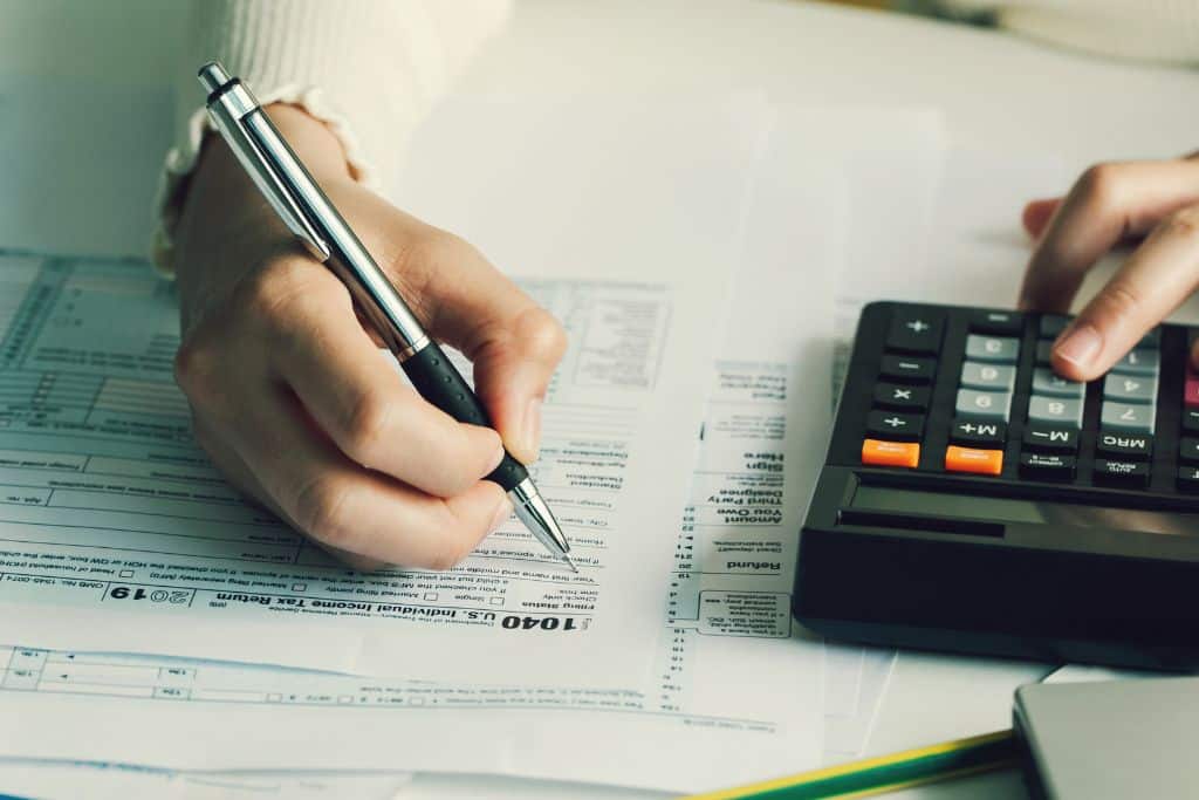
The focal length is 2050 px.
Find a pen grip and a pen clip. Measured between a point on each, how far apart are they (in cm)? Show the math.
Pen grip: at (457, 402), depth ≈ 44.2 cm
Pen clip: at (255, 155), depth ≈ 42.7 cm
Gap across the image ≈ 6.6 cm
Depth gap = 44.2 − 42.7 = 1.5 cm
Distance = √(gap across the image² + depth gap²) = √(6.6² + 1.5²) = 6.8 cm
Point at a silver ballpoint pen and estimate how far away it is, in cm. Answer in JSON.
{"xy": [361, 281], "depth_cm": 43.8}
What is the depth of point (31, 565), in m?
0.46
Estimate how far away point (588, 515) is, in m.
0.47
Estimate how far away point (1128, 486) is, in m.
0.44
